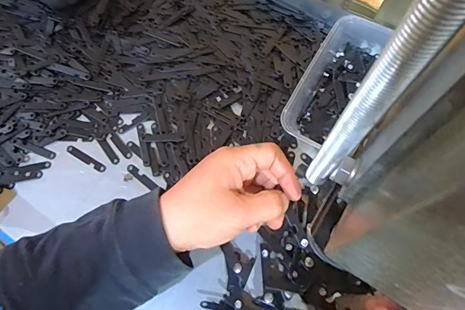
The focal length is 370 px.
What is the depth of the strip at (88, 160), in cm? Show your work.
Opposite edges: (67, 147), (105, 170)
Actual size ≈ 4.9 cm
Size in pixels = √((105 − 67)² + (170 − 147)²) = 44 px
Distance = focal length × actual size / size in pixels = 370 × 4.9 / 44 = 41.2 cm
